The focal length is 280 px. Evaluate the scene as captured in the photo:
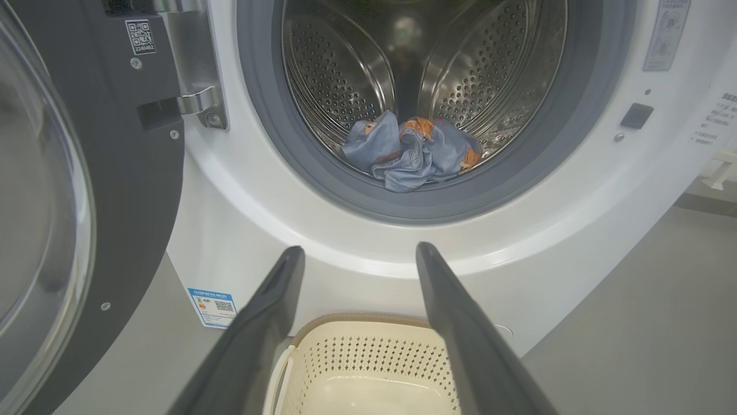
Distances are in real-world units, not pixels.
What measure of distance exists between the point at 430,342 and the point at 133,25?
0.456m

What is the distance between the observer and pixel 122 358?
418 millimetres

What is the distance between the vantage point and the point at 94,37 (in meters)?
0.141

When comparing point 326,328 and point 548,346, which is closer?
point 326,328

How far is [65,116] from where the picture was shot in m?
0.138

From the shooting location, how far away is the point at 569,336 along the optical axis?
0.534 meters

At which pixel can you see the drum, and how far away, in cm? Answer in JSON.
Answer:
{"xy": [345, 70], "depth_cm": 51.2}

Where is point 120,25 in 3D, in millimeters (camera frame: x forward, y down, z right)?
(152, -103, -143)

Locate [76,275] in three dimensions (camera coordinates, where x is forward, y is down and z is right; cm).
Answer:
(17.3, 4.8, -19.1)

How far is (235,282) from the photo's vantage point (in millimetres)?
377

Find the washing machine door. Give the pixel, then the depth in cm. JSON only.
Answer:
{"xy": [132, 190], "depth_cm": 19.1}

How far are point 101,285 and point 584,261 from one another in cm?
47.1

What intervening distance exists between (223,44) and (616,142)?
357 millimetres

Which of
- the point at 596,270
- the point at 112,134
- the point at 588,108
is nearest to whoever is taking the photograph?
the point at 112,134

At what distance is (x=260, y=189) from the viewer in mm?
300

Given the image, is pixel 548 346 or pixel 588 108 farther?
pixel 548 346

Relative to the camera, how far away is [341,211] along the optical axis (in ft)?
1.049

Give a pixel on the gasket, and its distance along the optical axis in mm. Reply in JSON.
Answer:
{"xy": [403, 208], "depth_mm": 317}

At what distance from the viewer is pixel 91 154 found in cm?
15.8

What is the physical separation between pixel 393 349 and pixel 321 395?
0.131 m
